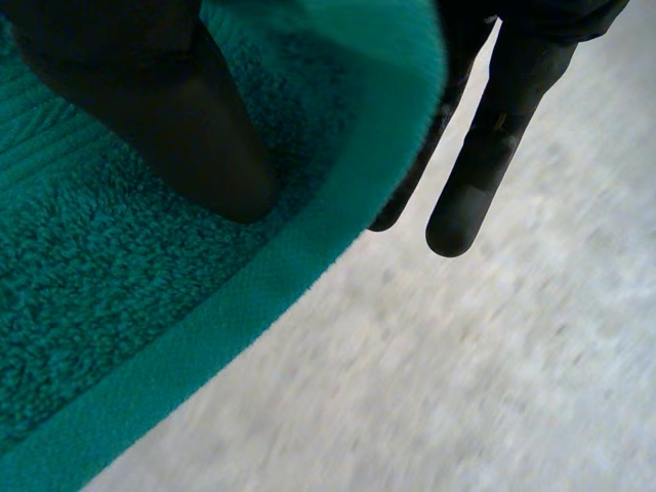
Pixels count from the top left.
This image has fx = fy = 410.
direct distance the spot at (384, 271)–the spot at (540, 320) (cm): 18.2
est. distance the spot at (573, 275) to the spot at (501, 461) (cm): 21.8
depth to the spot at (464, 390) (cm): 42.1
distance from the spot at (616, 432) to the spot at (464, 390) (cm): 17.5
nearer the camera, the spot at (501, 461) or the spot at (648, 205): spot at (501, 461)
lens-to-spot at (573, 275) distance (cm): 45.5
